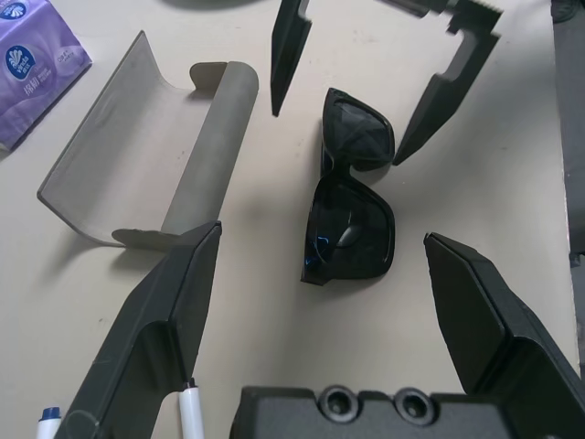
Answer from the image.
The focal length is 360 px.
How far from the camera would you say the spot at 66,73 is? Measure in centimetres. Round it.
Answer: 34cm.
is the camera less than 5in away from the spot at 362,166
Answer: No.
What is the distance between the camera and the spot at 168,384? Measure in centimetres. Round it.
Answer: 9cm.
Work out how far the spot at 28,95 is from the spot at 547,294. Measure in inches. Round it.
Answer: 16in.
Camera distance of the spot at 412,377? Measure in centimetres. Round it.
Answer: 18cm.
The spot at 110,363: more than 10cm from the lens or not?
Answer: No.
